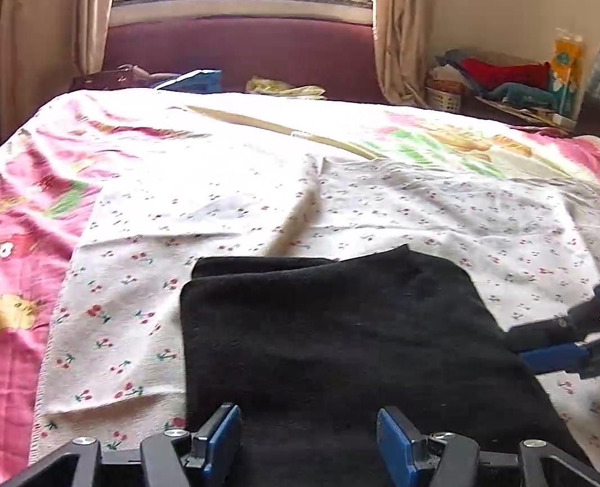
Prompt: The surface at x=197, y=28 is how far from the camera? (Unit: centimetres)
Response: That's 184.5 centimetres.

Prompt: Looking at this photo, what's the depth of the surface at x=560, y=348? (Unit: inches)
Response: It's about 8.9 inches away.

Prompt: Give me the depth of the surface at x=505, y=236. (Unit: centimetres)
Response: Approximately 49.9 centimetres.

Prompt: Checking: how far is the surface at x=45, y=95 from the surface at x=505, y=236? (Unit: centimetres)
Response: About 205.3 centimetres.

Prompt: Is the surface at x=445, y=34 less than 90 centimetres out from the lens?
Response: no

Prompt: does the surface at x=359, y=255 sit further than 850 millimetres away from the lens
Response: no

